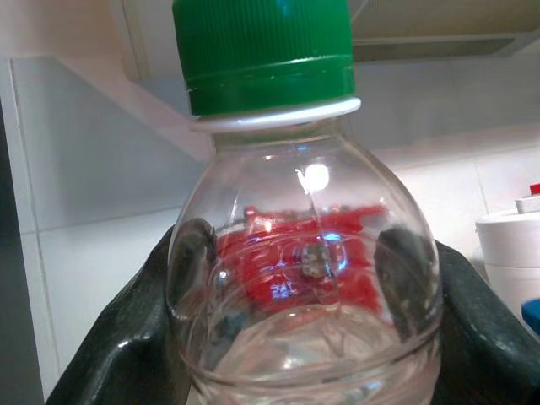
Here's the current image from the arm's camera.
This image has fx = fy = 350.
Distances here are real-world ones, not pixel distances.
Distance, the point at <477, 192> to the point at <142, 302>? ~0.827 metres
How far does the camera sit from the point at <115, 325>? ~0.060 metres
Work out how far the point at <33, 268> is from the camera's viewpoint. ~0.500 metres
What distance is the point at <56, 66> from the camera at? ~0.539 metres
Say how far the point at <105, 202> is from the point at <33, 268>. ~0.136 metres
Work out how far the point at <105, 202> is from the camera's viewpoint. ~0.538 metres
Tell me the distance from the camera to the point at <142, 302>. ~0.063 metres
